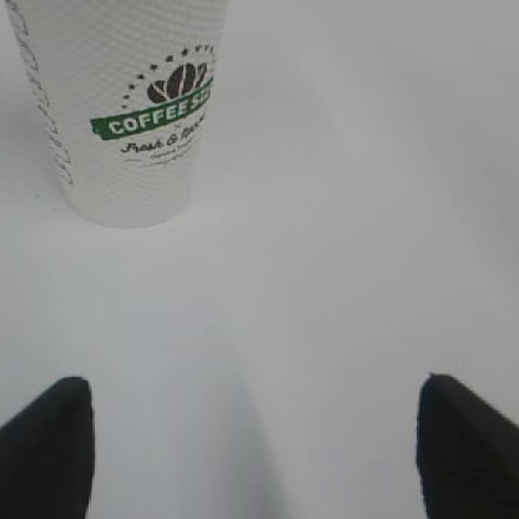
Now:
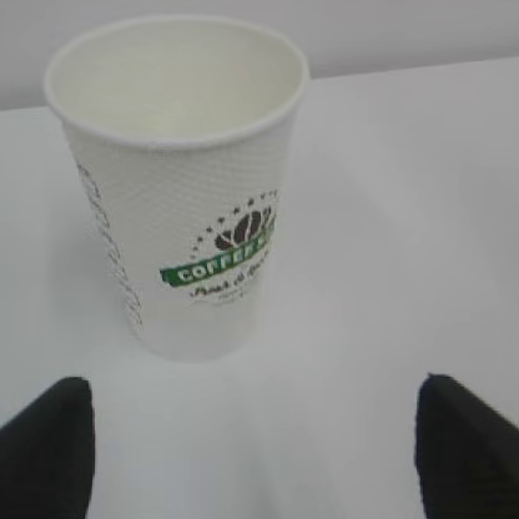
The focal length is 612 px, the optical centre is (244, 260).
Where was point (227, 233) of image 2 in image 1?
[160, 84]
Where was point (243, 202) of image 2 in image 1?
[177, 50]
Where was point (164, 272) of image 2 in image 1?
[94, 122]
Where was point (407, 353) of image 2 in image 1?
[332, 230]
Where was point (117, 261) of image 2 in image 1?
[47, 111]
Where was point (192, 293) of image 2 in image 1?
[124, 150]
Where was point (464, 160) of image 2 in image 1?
[405, 59]
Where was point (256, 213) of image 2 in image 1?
[190, 67]
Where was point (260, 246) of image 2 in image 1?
[194, 107]
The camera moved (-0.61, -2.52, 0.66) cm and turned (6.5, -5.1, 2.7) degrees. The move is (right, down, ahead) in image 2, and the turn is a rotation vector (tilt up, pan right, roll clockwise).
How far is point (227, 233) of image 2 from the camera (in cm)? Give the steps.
Same point in image 1: (160, 84)
Lens distortion: small
Corrected for the turn = (160, 84) rotated by (-6.5, 5.1, -2.7) degrees = (210, 161)
Disparity in y = 161 − 233 = -72 px
Pixels from centre = 161 − 260 = -99 px
Depth = (focal length × move down − pixels from centre × move ahead) / disparity = (612 × (-2.52) − (-99) × 0.66) / (-72) = (-1542.24 − (-65.34)) / (-72) = -1476.9 / (-72) = 20.5 cm
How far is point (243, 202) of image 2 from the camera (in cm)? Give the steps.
Same point in image 1: (177, 50)
Lens distortion: small
Corrected for the turn = (177, 50) rotated by (-6.5, 5.1, -2.7) degrees = (225, 128)
Disparity in y = 128 − 202 = -74 px
Pixels from centre = 128 − 260 = -132 px
Depth = (focal length × move down − pixels from centre × move ahead) / disparity = (612 × (-2.52) − (-132) × 0.66) / (-74) = (-1542.24 − (-87.12)) / (-74) = -1455.12 / (-74) = 19.7 cm
